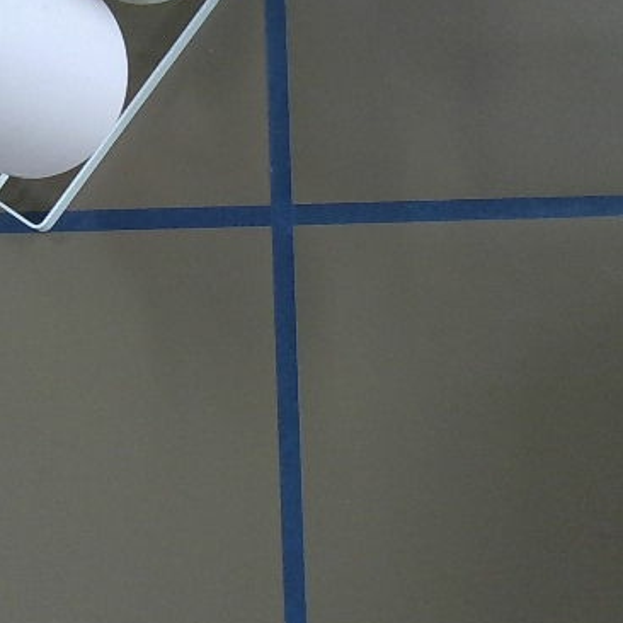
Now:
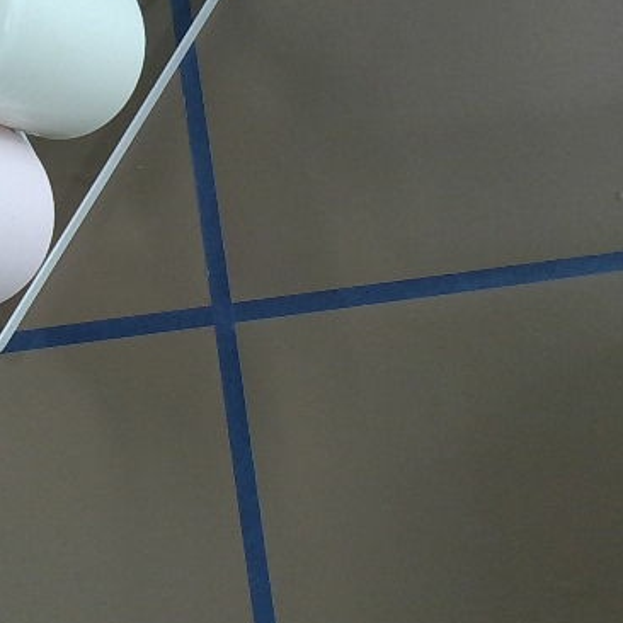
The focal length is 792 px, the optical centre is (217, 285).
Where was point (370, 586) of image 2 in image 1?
[402, 505]
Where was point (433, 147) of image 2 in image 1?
[525, 60]
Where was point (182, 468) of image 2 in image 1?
[224, 369]
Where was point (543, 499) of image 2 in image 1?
[591, 439]
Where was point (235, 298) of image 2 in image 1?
[296, 200]
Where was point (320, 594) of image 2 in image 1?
[351, 508]
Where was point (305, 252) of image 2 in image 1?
[375, 159]
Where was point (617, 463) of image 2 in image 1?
out of view
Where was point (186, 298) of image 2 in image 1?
[245, 195]
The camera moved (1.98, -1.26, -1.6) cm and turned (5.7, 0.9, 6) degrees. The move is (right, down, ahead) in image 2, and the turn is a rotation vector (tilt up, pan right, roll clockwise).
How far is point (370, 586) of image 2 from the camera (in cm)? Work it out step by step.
Match in image 1: (402, 505)
Lens distortion: small
With the camera's turn undone = (402, 505) rotated by (-5.7, -0.9, -6) degrees = (421, 571)
Disparity in x = 421 − 370 = 51 px
Pixels from centre = 421 − 217 = 204 px
Depth = (focal length × move right − pixels from centre × move ahead) ÷ disparity = (792 × 1.98 − 204 × (-1.6)) ÷ 51 = (1568.16 − (-326.4)) ÷ 51 = 1894.56 ÷ 51 = 37.1 cm
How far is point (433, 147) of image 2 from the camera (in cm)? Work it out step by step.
Match in image 1: (525, 60)
Lens distortion: small
With the camera's turn undone = (525, 60) rotated by (-5.7, -0.9, -6) degrees = (483, 115)
Disparity in x = 483 − 433 = 50 px
Pixels from centre = 483 − 217 = 266 px
Depth = (focal length × move right − pixels from centre × move ahead) ÷ disparity = (792 × 1.98 − 266 × (-1.6)) ÷ 50 = (1568.16 − (-425.6)) ÷ 50 = 1993.76 ÷ 50 = 39.9 cm
